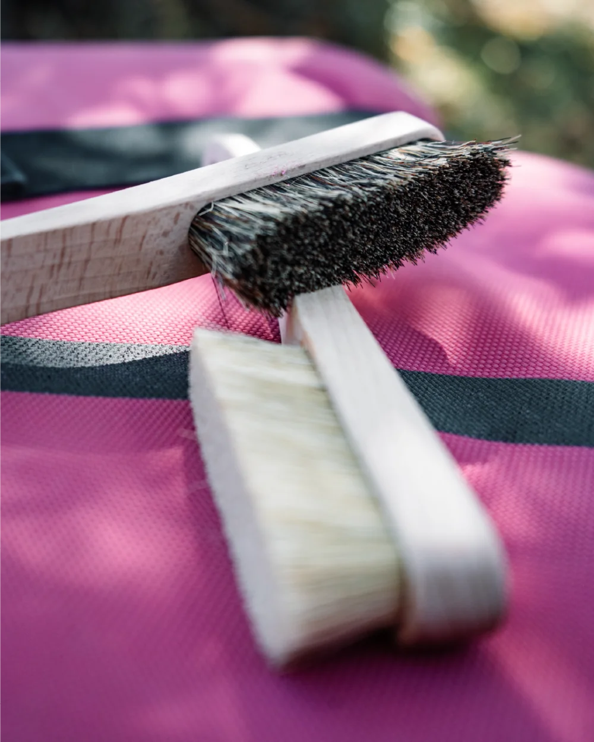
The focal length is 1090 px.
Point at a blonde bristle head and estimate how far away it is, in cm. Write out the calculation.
Pixel: (291, 495)
Opposite edges: (231, 335), (341, 641)
Span in pixels = √((341 - 231)² + (641 - 335)²) = 325 px
Actual span ≈ 7.2 cm
Distance = focal length · actual span / span in pixels = 1090 · 7.2 / 325 = 24.1 cm
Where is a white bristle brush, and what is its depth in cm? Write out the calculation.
Pixel: (338, 483)
Opposite edges: (205, 157), (416, 643)
Span in pixels = √((416 - 205)² + (643 - 157)²) = 530 px
Actual span ≈ 11.7 cm
Distance = focal length · actual span / span in pixels = 1090 · 11.7 / 530 = 24.1 cm
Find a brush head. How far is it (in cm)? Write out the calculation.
Pixel: (347, 220)
Opposite edges: (207, 264), (505, 169)
Span in pixels = √((505 - 207)² + (264 - 169)²) = 313 px
Actual span ≈ 8.8 cm
Distance = focal length · actual span / span in pixels = 1090 · 8.8 / 313 = 30.6 cm
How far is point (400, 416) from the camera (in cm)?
25.6
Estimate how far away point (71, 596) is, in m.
0.247
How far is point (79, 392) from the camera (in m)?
0.299
